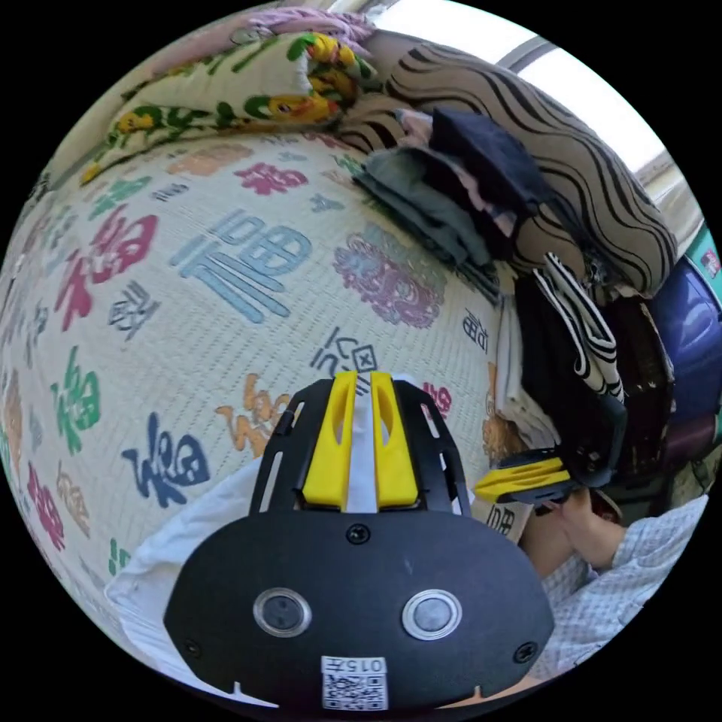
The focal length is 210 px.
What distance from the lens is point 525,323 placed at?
0.976ft

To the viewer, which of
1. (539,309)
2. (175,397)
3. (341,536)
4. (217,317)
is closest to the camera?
(341,536)

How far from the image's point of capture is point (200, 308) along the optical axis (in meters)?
0.17

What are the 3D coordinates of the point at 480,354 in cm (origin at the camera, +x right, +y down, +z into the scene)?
(18.9, -2.3, 31.0)

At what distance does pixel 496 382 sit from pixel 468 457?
13.4 centimetres

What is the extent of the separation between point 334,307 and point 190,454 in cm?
20.8

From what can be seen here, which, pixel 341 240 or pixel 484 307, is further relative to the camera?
pixel 484 307

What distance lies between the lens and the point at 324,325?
22.1 centimetres

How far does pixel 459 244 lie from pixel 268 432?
41.4 centimetres

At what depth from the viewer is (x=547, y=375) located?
9.07 inches

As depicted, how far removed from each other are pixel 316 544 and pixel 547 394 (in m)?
0.34

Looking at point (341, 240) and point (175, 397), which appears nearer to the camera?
point (175, 397)

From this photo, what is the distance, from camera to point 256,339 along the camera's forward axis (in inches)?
7.43

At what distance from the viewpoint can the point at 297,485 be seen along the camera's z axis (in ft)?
0.20

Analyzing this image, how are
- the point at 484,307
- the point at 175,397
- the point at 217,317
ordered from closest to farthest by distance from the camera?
the point at 175,397, the point at 217,317, the point at 484,307

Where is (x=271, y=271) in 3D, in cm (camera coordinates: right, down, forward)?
(-10.5, -11.1, 21.3)

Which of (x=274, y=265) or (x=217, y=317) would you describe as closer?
(x=217, y=317)

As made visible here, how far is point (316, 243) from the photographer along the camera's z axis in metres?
0.25

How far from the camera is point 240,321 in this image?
0.19m

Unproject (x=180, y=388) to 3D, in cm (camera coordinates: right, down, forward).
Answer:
(-16.6, 1.8, 14.8)

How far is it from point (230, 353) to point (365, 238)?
25.1 cm

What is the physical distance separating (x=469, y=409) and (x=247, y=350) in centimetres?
28.2

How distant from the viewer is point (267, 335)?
194 mm
